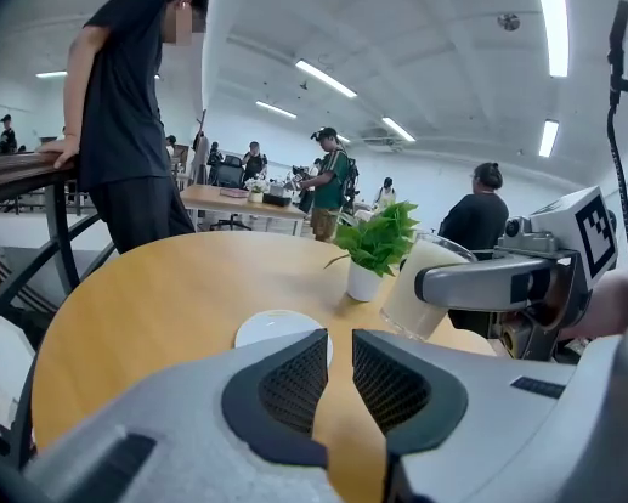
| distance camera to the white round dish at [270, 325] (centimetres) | 31.4 |
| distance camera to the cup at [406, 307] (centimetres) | 12.0 |
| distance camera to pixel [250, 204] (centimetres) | 136.8 |
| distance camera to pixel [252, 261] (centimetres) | 53.8 |
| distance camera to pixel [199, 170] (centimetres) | 212.4 |
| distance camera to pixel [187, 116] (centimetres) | 387.4 |
